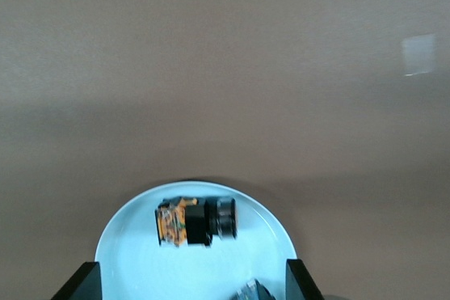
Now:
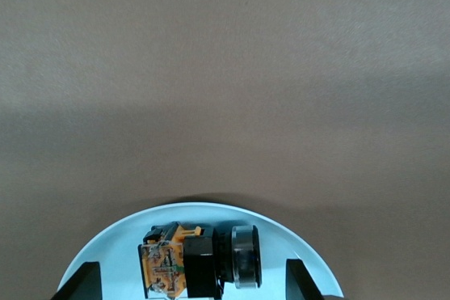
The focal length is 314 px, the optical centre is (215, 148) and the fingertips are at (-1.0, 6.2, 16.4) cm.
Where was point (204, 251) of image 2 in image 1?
[198, 214]
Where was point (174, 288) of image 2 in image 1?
[178, 239]
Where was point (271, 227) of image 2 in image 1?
[245, 200]
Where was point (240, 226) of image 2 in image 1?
[223, 199]
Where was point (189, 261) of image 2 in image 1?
[188, 221]
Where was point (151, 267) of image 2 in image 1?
[163, 224]
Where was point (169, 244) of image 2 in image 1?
[175, 209]
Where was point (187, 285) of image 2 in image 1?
[187, 237]
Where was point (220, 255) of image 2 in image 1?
[209, 217]
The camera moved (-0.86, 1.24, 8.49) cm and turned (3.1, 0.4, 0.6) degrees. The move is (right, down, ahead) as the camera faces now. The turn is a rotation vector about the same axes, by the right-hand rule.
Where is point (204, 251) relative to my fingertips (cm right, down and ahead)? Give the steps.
Match in image 1: (198, 214)
Lens distortion: small
Without the rotation = (198, 214) rotated by (-3.1, -0.4, -0.6) degrees = (196, 232)
Shift in y = 232 − 251 = -19 px
Pixels from centre = 232 − 148 = 84 px
Depth = (focal length × move down − pixels from centre × move ahead) / shift = (314 × 1.24 − 84 × 8.49) / (-19) = (389.36 − 713.16) / (-19) = -323.8 / (-19) = 17.0 cm
Right of the camera = (x − centre x) × depth / focal length = (204 − 215) × 17.0 / 314 = -0.6 cm
Down from the camera = (y − centre y) × depth / focal length = (251 − 148) × 17.0 / 314 = 5.6 cm
From the fingertips = (right, down, depth) − fingertips = (-0.6, 5.6, 17.0) − (-1.0, 6.2, 16.4) = (0.4, -0.6, 0.6) cm
If I closed now, would that point be between the fingertips? maybe
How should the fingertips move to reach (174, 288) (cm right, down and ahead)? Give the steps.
Match in image 1: (178, 239)
Lens distortion: small
Without the rotation = (178, 239) rotated by (-3.1, -0.4, -0.6) degrees = (176, 258)
Shift in y = 258 − 288 = -30 px
Pixels from centre = 258 − 148 = 110 px
Depth = (focal length × move down − pixels from centre × move ahead) / shift = (314 × 1.24 − 110 × 8.49) / (-30) = (389.36 − 933.9) / (-30) = -544.54 / (-30) = 18.2 cm
Right of the camera = (x − centre x) × depth / focal length = (174 − 215) × 18.2 / 314 = -2.4 cm
Down from the camera = (y − centre y) × depth / focal length = (288 − 148) × 18.2 / 314 = 8.1 cm
From the fingertips = (right, down, depth) − fingertips = (-2.4, 8.1, 18.2) − (-1.0, 6.2, 16.4) = (-1.4, 1.9, 1.8) cm
If I closed now, would that point be between the fingertips? no
